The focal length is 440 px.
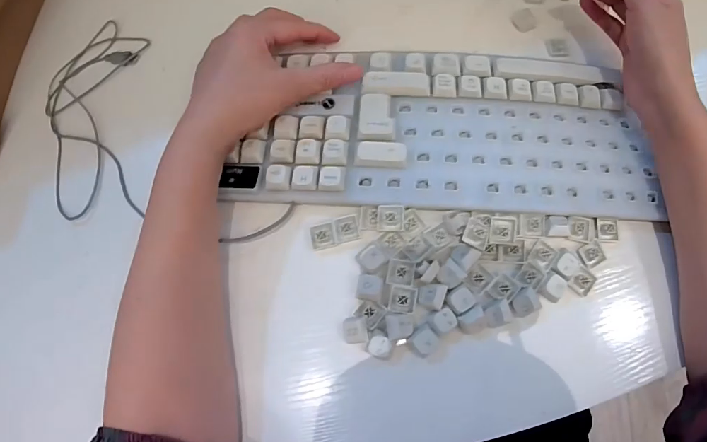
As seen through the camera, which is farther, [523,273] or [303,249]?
[303,249]

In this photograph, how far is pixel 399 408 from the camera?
266mm

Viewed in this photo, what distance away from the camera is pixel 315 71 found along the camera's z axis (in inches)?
11.30

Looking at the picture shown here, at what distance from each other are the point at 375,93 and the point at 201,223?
15.1 centimetres

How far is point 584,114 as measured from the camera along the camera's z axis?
28.5 cm

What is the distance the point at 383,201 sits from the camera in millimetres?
288

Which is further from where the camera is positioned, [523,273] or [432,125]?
[432,125]

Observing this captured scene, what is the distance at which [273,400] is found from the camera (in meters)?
0.275

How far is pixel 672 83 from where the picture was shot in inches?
8.14

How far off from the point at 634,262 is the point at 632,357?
6.8cm

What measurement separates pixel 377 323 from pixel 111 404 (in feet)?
0.594

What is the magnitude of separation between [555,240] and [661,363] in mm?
127

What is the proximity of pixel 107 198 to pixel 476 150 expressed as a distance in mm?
302

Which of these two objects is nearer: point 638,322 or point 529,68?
point 638,322

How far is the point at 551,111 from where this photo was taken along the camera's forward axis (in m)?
0.288

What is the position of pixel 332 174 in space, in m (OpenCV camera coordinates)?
(-0.014, -0.031, 0.288)

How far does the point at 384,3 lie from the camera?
342 mm

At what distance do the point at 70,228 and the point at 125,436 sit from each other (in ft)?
0.684

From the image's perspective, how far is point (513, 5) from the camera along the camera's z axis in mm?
337

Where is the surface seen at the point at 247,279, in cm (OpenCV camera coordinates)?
(-7.5, 4.1, 29.9)

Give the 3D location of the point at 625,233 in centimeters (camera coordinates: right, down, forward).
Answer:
(19.6, 1.0, 26.9)
